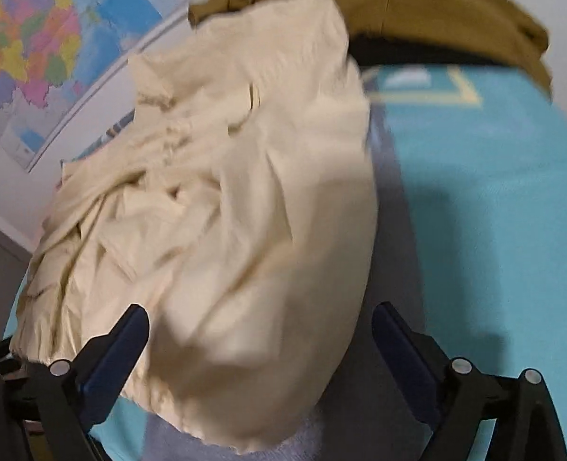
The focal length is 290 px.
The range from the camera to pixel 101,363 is 66 millimetres.
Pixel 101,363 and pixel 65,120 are 739 millimetres apart.
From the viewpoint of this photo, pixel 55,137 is 578 millimetres away.
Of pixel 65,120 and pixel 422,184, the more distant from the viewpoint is pixel 65,120.
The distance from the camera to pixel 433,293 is 122 millimetres.
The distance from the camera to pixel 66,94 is 469 millimetres.
